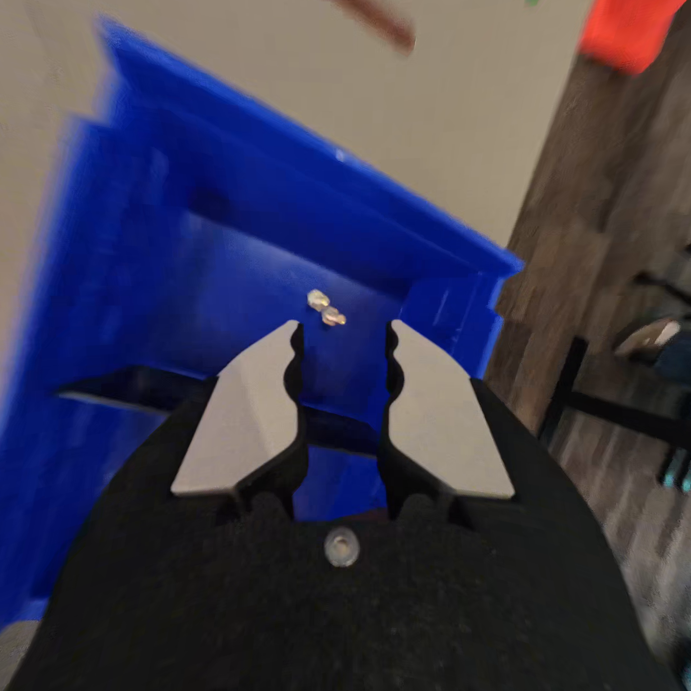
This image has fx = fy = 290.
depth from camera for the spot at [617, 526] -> approximately 162.2 centimeters
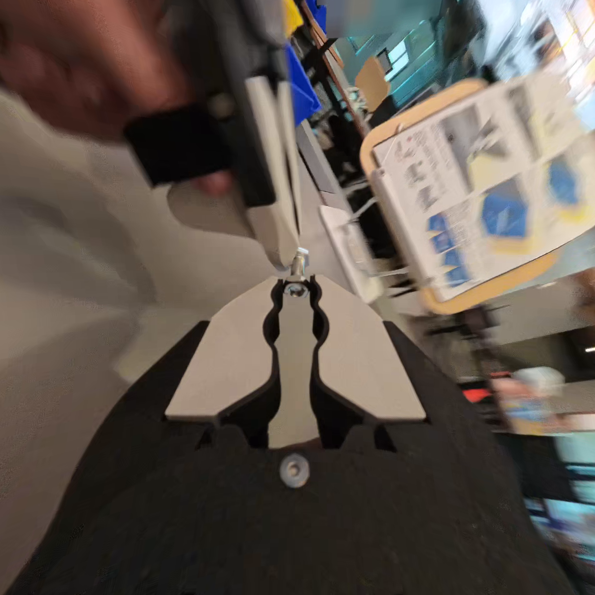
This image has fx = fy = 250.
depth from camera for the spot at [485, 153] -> approximately 40.5 centimeters
